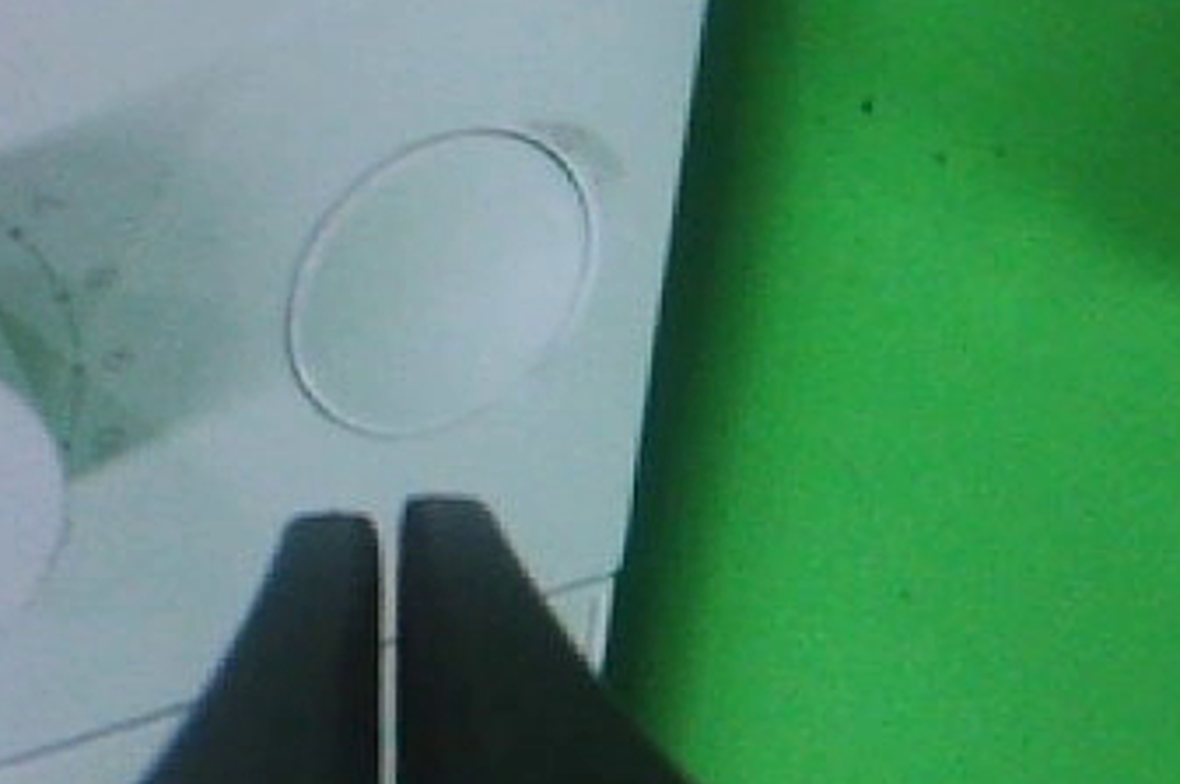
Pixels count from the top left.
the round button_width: 3.4 cm.
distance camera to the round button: 16.6 cm.
